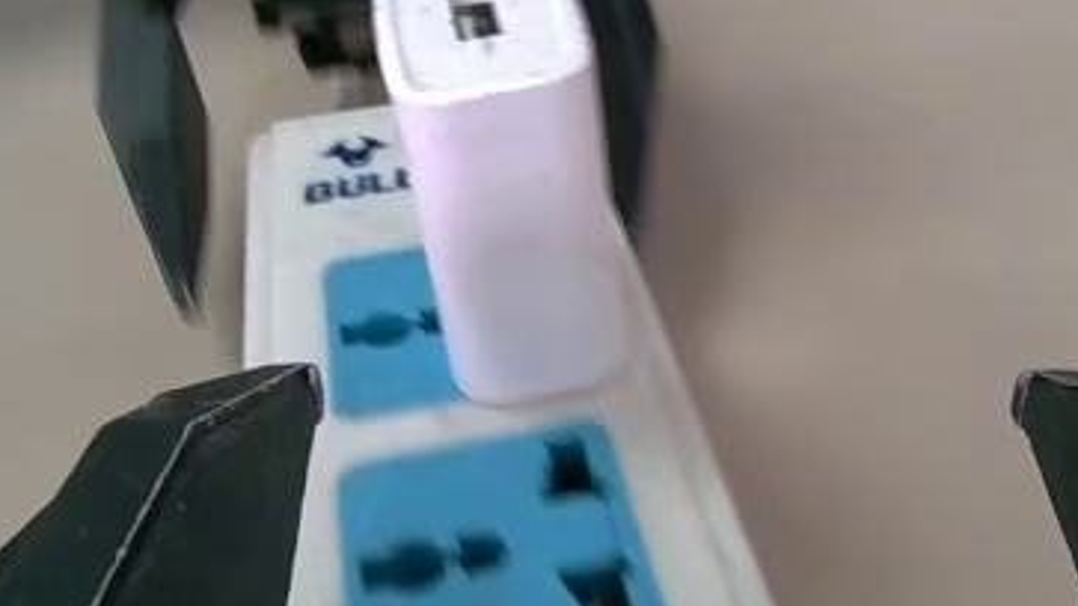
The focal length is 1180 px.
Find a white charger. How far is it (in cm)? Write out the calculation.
Position in the image: (500, 161)
Endpoints: (409, 190), (604, 151)
Size in the image = sqrt((604 - 409)**2 + (190 - 151)**2) = 199 px
True size ~ 2.5 cm
Distance = focal length * true size / size in the image = 1180 * 2.5 / 199 = 14.8 cm
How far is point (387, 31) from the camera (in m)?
0.15
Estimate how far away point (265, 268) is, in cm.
18.7
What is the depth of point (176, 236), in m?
0.20
